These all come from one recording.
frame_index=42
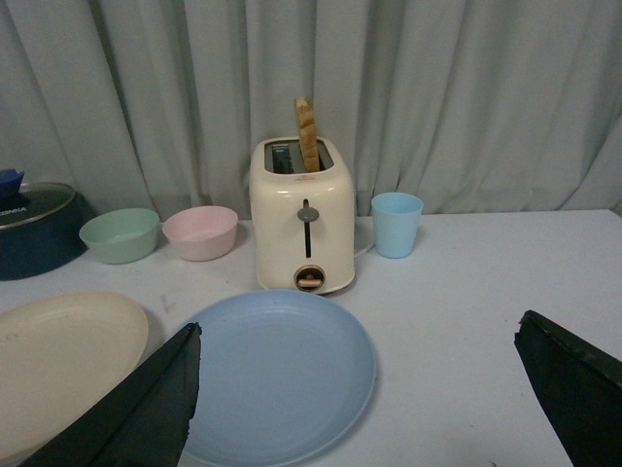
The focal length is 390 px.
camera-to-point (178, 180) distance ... 66cm
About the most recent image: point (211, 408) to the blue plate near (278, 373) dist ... 7cm
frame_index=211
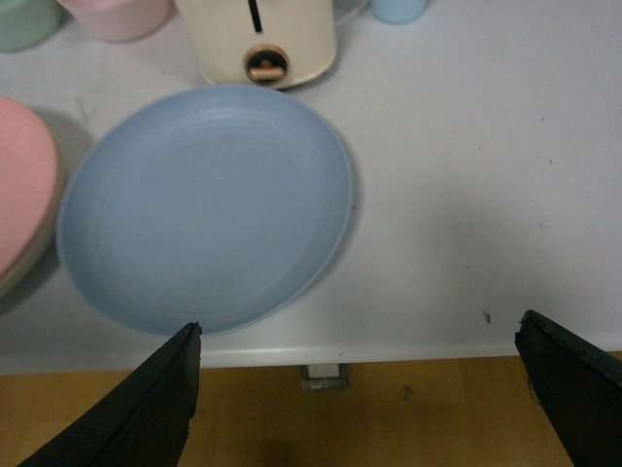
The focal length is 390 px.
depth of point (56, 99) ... 41cm
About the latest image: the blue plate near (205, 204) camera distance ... 33cm
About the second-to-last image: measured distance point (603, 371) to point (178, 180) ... 66cm
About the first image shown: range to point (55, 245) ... 58cm
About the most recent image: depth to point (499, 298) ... 27cm
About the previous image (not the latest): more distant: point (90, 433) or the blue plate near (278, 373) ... the blue plate near (278, 373)
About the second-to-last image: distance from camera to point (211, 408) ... 37cm
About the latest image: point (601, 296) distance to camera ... 27cm
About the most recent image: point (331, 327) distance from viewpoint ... 27cm
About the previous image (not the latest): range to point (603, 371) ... 7cm
